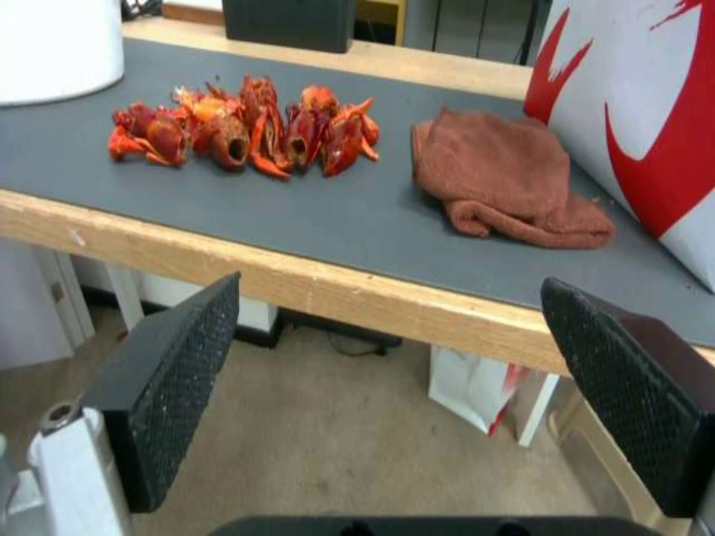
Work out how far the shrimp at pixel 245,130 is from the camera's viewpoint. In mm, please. 280 millimeters
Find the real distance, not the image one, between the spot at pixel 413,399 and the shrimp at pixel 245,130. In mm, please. 966 millimeters
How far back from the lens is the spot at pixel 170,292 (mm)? 1165 millimeters
